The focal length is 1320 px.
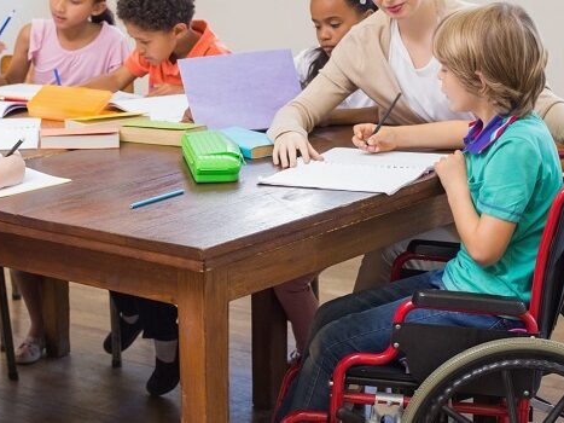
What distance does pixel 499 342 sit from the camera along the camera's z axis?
1881 millimetres

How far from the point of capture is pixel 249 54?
9.08 ft

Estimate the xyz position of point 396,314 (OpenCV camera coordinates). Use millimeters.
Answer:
(165, 149, 1927)

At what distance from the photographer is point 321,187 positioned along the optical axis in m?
2.10

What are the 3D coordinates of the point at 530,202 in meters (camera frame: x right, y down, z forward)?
(0.37, -0.01, 1.99)

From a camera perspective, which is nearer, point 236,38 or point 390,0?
point 390,0

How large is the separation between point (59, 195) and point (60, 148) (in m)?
0.45

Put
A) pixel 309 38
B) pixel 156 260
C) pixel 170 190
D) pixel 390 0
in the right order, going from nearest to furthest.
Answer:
pixel 156 260
pixel 170 190
pixel 390 0
pixel 309 38

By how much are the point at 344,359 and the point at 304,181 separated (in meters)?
0.31

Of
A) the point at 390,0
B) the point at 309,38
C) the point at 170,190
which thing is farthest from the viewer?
the point at 309,38

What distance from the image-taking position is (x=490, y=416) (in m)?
2.09

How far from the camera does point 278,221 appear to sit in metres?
1.87

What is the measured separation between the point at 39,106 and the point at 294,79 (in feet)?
1.88

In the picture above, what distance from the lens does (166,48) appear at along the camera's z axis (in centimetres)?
322

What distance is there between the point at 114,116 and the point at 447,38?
98cm

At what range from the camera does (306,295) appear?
9.29 ft

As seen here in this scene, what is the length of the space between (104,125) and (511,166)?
3.13ft

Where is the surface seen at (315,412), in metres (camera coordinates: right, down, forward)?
(0.05, 0.31, 2.04)

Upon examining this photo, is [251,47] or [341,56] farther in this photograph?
[251,47]

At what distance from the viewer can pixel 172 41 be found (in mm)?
3216

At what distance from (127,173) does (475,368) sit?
2.28 feet

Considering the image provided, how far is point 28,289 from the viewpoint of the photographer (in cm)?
326
